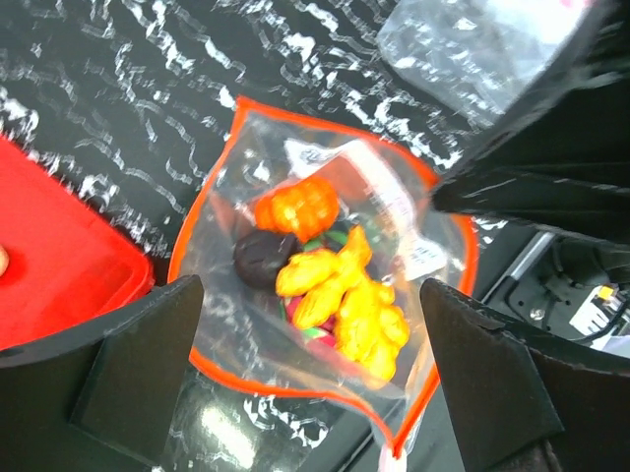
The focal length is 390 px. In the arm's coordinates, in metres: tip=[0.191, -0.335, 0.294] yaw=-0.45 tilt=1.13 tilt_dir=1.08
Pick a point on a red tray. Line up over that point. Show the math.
Red tray: at (75, 270)
Where the gripper would land: (297, 316)
Offset right in the image ≈ -0.238 m
Offset up in the image ≈ 0.052 m
Image right, in the arm's axes = (cos(yaw), sin(yaw)) = (cos(-0.45), sin(-0.45)) = (0.900, -0.435)
Image up, in the arm's axes = (-sin(yaw), cos(yaw)) = (0.435, 0.900)
Move = offset right × image right + offset up × image up = -0.238 × (0.900, -0.435) + 0.052 × (0.435, 0.900) = (-0.192, 0.150) m
New position = tip + move = (0.191, -0.335) + (-0.192, 0.150) = (-0.001, -0.185) m
Length of the move = √((-0.192)² + 0.150²) = 0.244 m
Lined up before moving (within 0.02 m)? 0.244 ≥ 0.02, so no
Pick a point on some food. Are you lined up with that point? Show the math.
Food: at (302, 208)
Where the gripper would land: (297, 316)
Offset right in the image ≈ 0.004 m
Offset up in the image ≈ 0.094 m
Image right, in the arm's axes = (cos(yaw), sin(yaw)) = (cos(-0.45), sin(-0.45)) = (0.900, -0.435)
Image up, in the arm's axes = (-sin(yaw), cos(yaw)) = (0.435, 0.900)
Move = offset right × image right + offset up × image up = 0.004 × (0.900, -0.435) + 0.094 × (0.435, 0.900) = (0.044, 0.083) m
New position = tip + move = (0.191, -0.335) + (0.044, 0.083) = (0.235, -0.252) m
Length of the move = √(0.044² + 0.083²) = 0.094 m
Lined up (within 0.02 m)? 0.094 ≥ 0.02, so no
